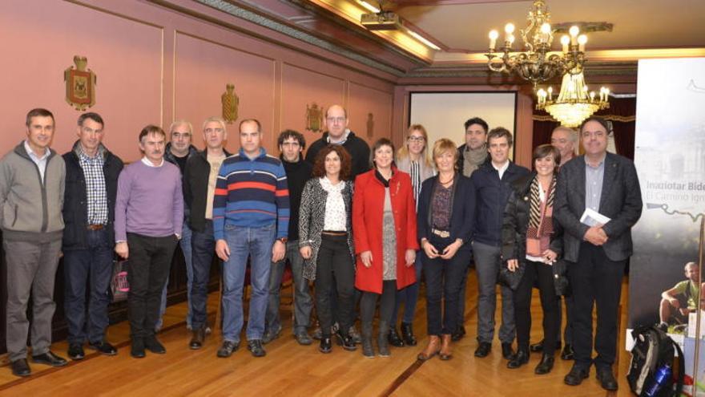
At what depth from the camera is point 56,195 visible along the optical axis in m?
3.81

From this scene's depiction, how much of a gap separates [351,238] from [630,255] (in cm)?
170

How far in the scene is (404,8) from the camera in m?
7.10

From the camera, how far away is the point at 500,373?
399cm

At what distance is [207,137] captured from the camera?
4.54m

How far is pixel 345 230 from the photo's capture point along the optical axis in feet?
13.8

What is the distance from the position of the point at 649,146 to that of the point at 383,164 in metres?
1.67

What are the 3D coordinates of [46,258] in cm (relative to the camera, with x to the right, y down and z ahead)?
(-182, 36, 381)

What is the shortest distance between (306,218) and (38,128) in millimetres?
1678

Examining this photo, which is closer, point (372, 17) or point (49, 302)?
point (49, 302)

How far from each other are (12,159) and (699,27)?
7.54 metres

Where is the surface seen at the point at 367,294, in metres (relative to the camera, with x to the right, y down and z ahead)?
(0.10, 0.63, 4.21)

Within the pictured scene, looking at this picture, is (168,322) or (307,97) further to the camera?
(307,97)

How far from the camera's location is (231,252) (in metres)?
4.14

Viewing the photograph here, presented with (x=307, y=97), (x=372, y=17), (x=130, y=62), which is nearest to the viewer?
(x=130, y=62)

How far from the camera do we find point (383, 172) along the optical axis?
4.15m

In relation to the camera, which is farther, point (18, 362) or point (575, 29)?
point (575, 29)

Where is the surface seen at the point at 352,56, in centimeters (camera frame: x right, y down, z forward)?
(-1, -192, 866)

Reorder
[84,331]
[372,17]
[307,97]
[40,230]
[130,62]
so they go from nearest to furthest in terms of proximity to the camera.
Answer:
[40,230] → [84,331] → [130,62] → [372,17] → [307,97]

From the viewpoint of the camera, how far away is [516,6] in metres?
6.83

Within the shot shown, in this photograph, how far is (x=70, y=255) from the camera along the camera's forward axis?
405cm

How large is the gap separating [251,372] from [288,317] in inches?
57.7

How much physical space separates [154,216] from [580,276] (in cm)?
263
